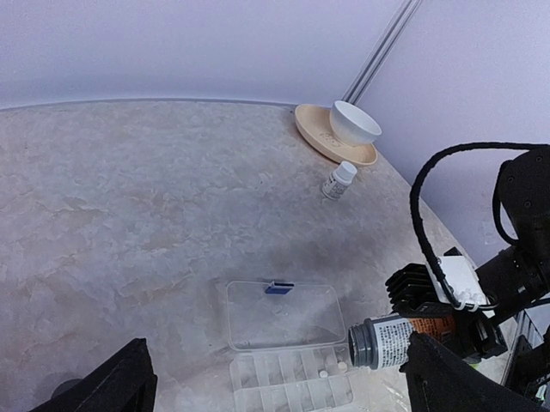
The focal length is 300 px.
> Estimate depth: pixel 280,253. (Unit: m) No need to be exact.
It's roughly 0.36 metres from the lens.
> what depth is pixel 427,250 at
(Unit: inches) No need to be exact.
7 inches or so.
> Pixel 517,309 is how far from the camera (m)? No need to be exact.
The camera is 0.18 metres from pixel 517,309.
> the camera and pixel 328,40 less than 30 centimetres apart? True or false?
false
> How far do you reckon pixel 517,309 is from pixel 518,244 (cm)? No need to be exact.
6 centimetres or so.
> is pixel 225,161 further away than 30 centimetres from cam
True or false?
true
